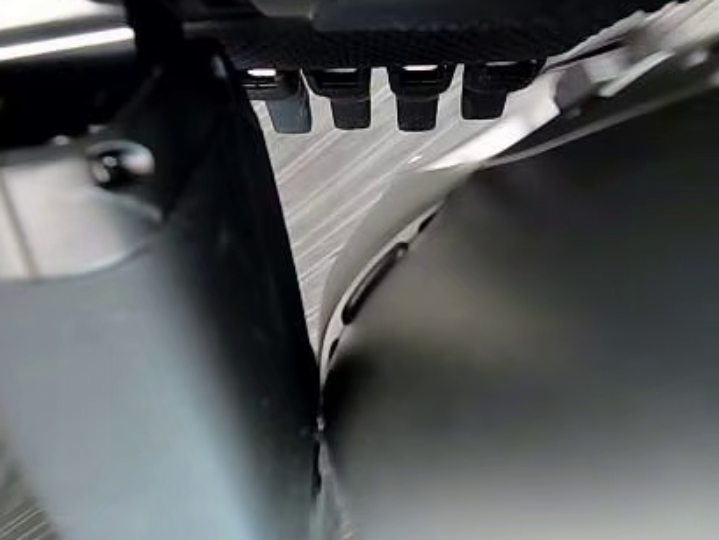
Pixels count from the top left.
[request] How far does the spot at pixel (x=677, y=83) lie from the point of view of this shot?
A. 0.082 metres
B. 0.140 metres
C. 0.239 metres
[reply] B
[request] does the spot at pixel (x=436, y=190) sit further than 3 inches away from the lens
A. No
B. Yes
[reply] B
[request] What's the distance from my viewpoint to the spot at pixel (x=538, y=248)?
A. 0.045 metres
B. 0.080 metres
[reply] B
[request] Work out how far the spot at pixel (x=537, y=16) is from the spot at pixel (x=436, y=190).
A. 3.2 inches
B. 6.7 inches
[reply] A
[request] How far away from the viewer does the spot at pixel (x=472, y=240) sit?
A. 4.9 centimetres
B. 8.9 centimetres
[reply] B
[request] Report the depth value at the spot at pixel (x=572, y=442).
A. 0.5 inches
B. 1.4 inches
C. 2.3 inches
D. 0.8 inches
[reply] C
